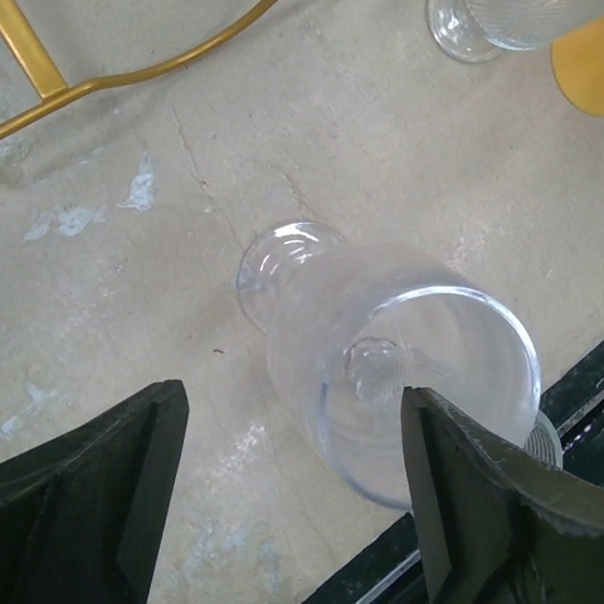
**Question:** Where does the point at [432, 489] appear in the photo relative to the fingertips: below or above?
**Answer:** In the photo, the point at [432, 489] is below the fingertips.

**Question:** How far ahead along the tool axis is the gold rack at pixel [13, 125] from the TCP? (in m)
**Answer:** 0.120 meters.

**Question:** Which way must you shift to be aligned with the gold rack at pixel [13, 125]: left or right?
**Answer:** Left for the gold rack at pixel [13, 125].

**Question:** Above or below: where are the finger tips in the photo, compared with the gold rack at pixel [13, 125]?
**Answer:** The finger tips appear below the gold rack at pixel [13, 125] in the photo.

